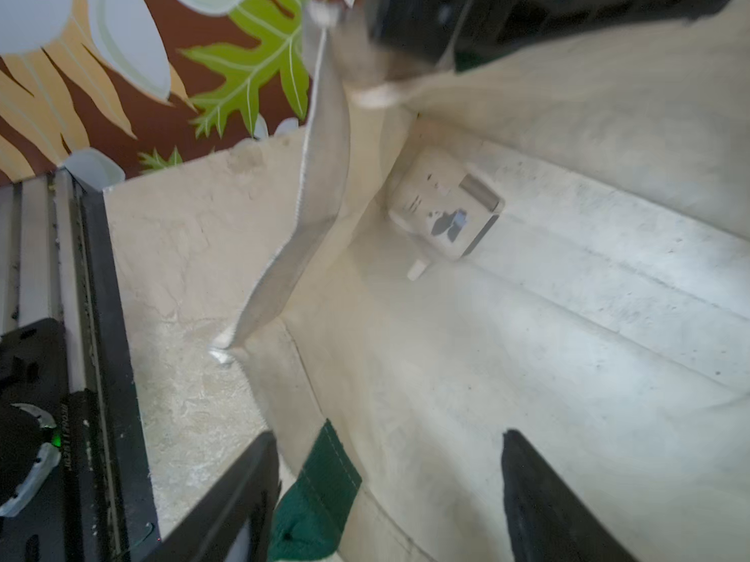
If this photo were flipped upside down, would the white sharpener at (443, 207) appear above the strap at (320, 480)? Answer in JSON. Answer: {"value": "no"}
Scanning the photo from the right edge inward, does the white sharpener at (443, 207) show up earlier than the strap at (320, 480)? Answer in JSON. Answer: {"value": "yes"}
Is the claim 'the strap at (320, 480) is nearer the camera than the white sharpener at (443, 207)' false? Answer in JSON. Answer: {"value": "no"}
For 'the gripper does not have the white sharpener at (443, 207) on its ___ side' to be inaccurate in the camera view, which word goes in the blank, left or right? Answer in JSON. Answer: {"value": "right"}
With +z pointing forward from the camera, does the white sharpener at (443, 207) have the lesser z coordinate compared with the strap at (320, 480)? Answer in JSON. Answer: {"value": "no"}
